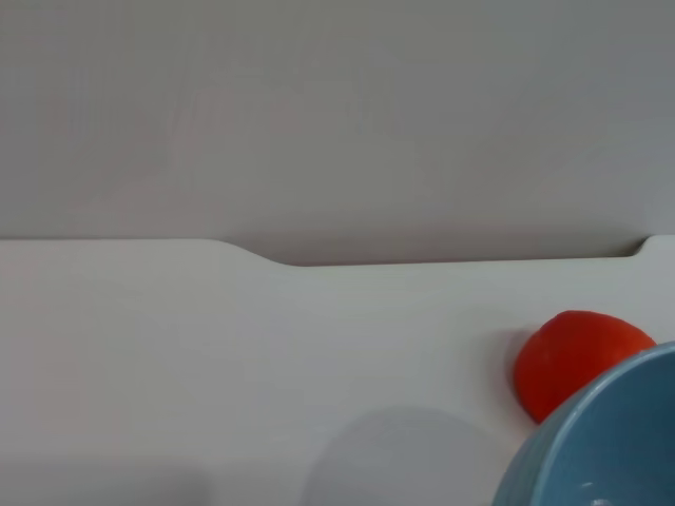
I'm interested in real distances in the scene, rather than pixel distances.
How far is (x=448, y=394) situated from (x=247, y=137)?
182 millimetres

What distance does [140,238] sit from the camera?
1.244 feet

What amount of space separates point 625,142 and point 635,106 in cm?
3.3

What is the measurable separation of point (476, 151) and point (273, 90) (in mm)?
146

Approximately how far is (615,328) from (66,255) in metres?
0.30

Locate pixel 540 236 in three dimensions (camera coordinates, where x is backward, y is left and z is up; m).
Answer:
(-0.506, -0.164, 0.015)

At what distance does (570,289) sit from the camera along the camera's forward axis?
1.544 feet

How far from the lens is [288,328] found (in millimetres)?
359

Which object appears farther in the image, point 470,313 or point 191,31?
point 470,313

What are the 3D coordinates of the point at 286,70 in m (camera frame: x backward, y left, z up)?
(-0.321, 0.022, 0.093)

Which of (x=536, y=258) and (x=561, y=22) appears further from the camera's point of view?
(x=536, y=258)

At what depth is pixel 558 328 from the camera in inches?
14.74

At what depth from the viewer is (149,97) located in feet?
1.02

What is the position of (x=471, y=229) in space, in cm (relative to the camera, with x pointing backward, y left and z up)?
(-47.2, -10.4, 1.9)

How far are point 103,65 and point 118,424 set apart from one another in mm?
162

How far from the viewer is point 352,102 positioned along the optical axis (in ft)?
1.15

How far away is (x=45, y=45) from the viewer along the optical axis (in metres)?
0.28

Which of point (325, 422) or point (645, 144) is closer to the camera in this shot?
point (325, 422)

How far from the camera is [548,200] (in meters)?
0.47

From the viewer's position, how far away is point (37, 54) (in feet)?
0.93

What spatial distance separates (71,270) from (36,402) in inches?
3.09
